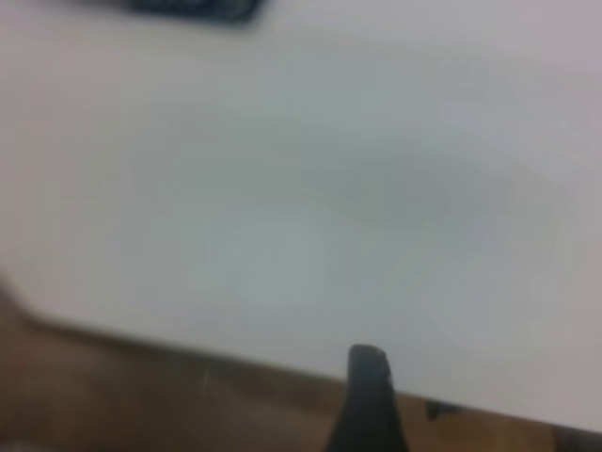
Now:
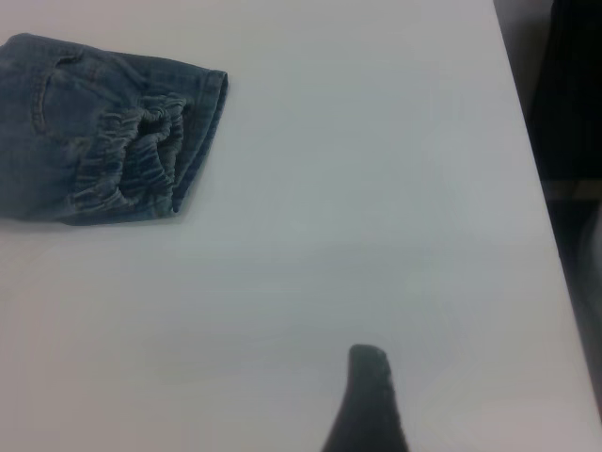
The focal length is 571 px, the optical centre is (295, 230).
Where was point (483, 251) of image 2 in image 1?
[576, 137]
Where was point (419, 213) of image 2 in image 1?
[513, 78]
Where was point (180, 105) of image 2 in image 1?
out of view
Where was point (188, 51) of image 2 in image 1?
out of view
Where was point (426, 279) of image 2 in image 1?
[503, 157]
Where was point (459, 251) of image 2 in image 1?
[548, 132]
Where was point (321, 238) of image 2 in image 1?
[393, 90]
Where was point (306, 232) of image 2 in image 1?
[377, 79]
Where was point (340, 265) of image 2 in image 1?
[408, 125]
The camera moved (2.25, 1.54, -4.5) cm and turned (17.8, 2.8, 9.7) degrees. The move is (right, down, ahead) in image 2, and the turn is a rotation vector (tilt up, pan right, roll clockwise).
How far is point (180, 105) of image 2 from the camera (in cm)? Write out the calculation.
In image 1: out of view, so can't triangulate
Estimated depth ≈ 55.2 cm
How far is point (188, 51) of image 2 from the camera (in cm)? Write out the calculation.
In image 1: out of view, so can't triangulate
Estimated depth ≈ 61.8 cm
